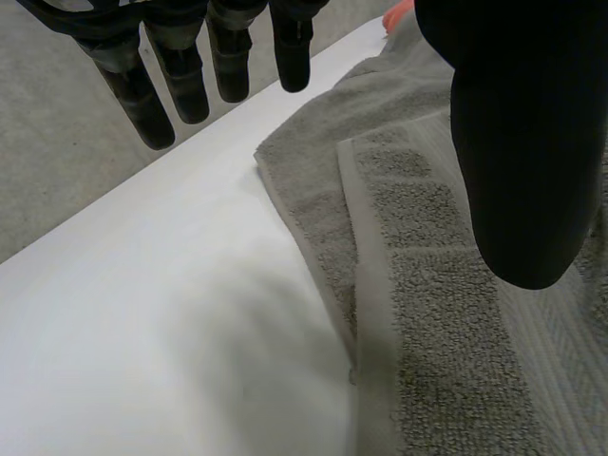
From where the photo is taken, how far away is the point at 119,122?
0.600m

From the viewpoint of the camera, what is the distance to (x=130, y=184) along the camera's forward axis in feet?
1.958

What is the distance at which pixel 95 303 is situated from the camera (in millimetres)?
360

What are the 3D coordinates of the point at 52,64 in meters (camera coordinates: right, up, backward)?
(-0.361, 0.239, -0.529)

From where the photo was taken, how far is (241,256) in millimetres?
338

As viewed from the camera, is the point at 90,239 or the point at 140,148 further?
the point at 140,148

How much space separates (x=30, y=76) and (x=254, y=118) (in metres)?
0.317

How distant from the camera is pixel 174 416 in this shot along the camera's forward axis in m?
0.246

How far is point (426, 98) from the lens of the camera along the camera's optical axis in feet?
1.393

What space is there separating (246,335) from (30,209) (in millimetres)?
470

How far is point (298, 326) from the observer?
0.266m

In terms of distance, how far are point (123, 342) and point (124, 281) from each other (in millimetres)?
82

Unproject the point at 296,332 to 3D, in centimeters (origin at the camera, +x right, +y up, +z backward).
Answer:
(-0.6, -7.1, -26.3)

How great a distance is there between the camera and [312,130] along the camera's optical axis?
442 mm

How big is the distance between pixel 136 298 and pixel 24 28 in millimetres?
432

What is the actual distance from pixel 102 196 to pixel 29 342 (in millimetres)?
315

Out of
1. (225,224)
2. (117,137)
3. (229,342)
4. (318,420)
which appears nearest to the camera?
(318,420)

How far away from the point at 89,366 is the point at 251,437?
0.162 meters

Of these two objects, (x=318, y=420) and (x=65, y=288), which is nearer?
(x=318, y=420)

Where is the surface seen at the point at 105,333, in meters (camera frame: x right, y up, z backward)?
(-0.172, -0.089, -0.321)

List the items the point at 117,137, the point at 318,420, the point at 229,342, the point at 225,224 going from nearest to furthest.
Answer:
the point at 318,420, the point at 229,342, the point at 225,224, the point at 117,137

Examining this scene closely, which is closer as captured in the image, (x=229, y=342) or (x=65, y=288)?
(x=229, y=342)

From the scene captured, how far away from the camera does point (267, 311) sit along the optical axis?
284 millimetres
